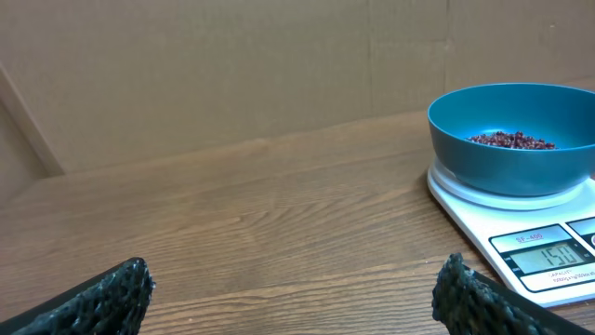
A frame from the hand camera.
**Question:** The point at x=256, y=88 from the plain brown cardboard wall near x=232, y=64, distance?
**Answer:** Approximately 6.0 centimetres

**Question:** How much distance separates the camera from the display near x=545, y=256?
**Answer:** Approximately 25.3 centimetres

**Question:** Depth of the point at x=101, y=165 from the viewer?
**Answer:** Approximately 62.4 centimetres

**Question:** How far is the display near x=545, y=256 located from the point at x=469, y=122?
**Answer:** Approximately 18.8 centimetres

**Question:** Can you see whether the point at x=323, y=185 or the plain brown cardboard wall near x=232, y=64 is farther from the camera?
**Answer:** The plain brown cardboard wall near x=232, y=64

**Question:** Going by depth from the camera, is the point at x=409, y=217 the nearer one relative to the point at x=256, y=88? Write 1 for yes and 0 for no.
**Answer:** 1

